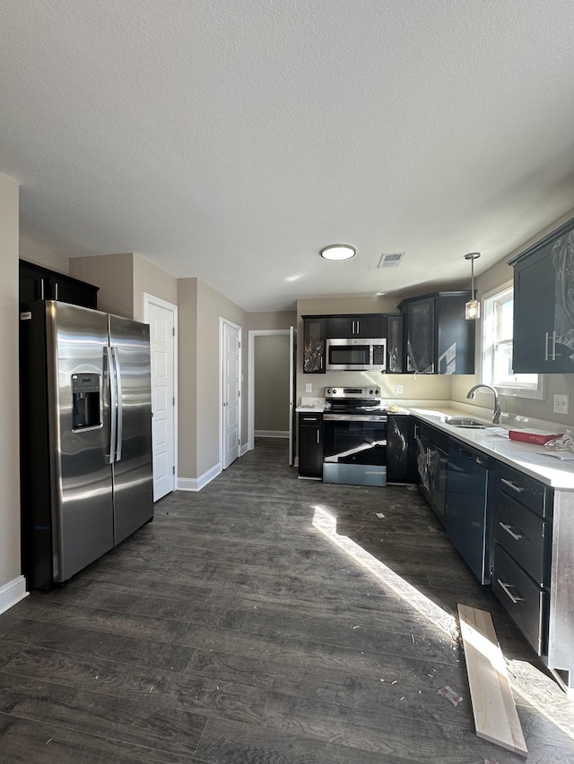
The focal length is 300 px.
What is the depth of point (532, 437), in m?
2.035
